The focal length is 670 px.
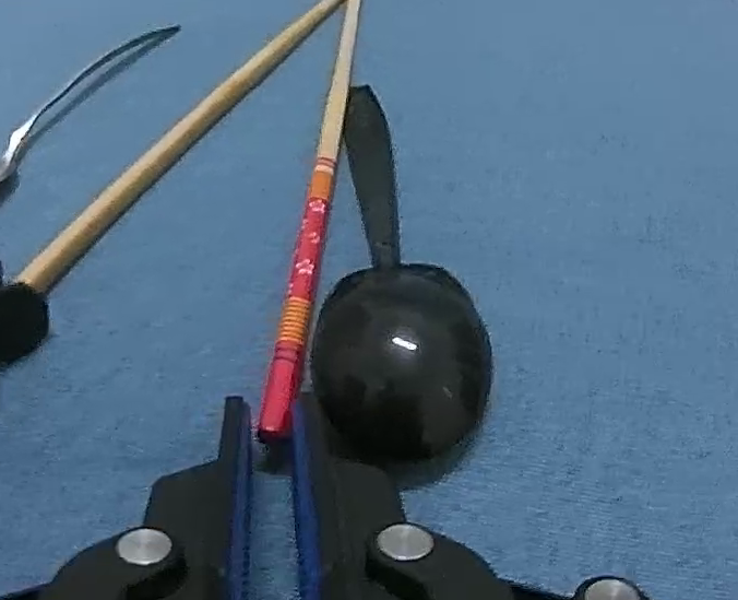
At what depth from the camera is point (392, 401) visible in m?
0.12

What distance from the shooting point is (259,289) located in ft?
0.53

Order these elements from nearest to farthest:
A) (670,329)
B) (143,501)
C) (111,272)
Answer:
1. (143,501)
2. (670,329)
3. (111,272)

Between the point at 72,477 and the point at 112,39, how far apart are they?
233 mm

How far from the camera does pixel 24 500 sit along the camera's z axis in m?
0.12

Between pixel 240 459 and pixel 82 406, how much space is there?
52mm

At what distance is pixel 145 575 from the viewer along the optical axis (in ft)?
0.25

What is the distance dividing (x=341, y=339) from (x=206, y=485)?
0.04 metres

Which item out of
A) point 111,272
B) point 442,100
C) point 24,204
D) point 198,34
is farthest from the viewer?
point 198,34

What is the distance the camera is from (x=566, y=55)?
0.24 meters

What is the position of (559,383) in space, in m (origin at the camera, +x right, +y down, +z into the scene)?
(0.040, 0.018, 0.136)

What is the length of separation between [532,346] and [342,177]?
0.249 feet

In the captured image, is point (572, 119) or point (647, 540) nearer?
point (647, 540)

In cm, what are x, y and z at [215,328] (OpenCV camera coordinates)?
(-3.5, 0.7, 15.2)

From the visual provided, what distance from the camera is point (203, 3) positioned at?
304 millimetres

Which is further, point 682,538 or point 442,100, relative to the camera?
point 442,100

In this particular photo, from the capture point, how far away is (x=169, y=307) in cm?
15.7

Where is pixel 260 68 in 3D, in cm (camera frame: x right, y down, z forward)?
(-3.9, -8.6, 23.8)

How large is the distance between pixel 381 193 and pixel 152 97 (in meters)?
0.11

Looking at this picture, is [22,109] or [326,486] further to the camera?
[22,109]

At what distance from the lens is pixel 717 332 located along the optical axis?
142 millimetres

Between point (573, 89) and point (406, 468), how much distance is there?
15.4 cm

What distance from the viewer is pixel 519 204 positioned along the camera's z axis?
17.7 cm
